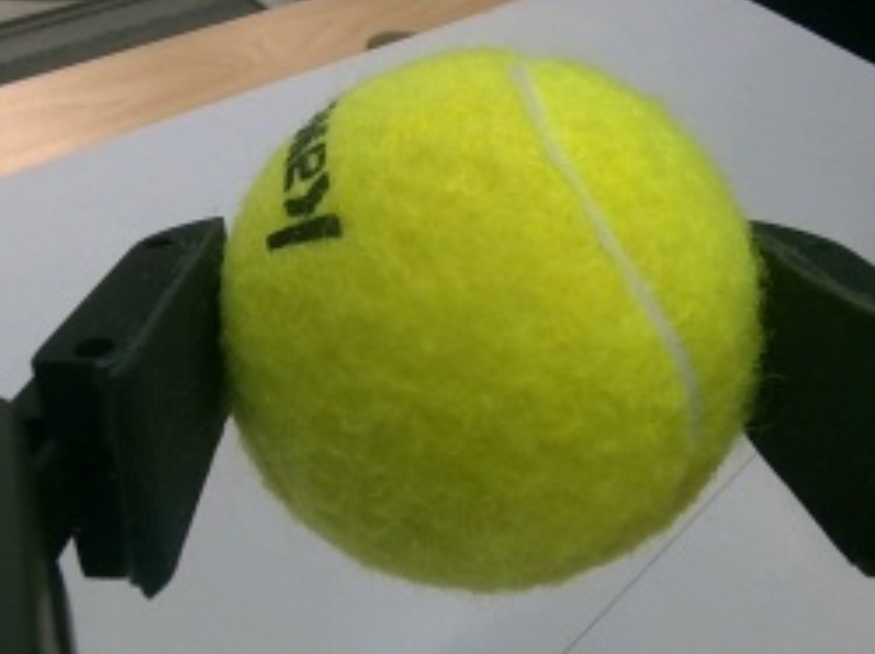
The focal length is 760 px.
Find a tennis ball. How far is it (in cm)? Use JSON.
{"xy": [488, 302], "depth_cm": 7.7}
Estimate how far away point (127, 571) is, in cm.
8.2
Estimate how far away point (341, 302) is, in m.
0.081
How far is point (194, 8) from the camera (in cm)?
186.2
